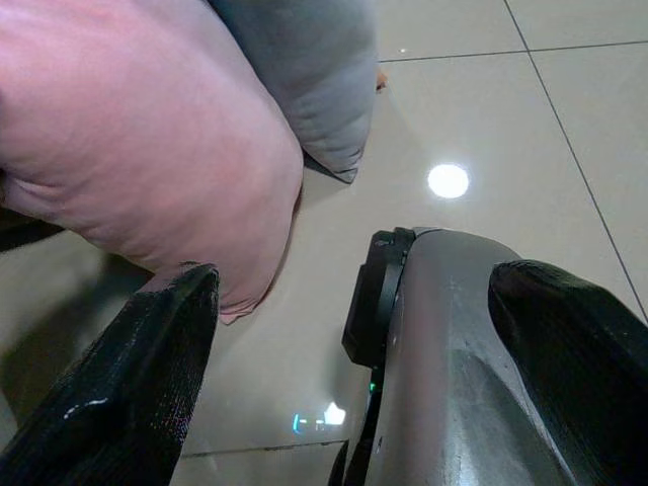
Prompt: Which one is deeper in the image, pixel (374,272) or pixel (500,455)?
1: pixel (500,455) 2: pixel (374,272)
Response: 2

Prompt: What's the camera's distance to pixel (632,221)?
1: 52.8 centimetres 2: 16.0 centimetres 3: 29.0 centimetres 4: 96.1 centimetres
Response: 1

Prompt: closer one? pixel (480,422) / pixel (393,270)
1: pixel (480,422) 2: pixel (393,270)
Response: 1

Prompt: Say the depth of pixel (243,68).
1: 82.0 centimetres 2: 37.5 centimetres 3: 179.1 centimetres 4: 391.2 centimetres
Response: 2

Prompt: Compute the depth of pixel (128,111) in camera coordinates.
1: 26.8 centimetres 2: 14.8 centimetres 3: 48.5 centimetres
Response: 1

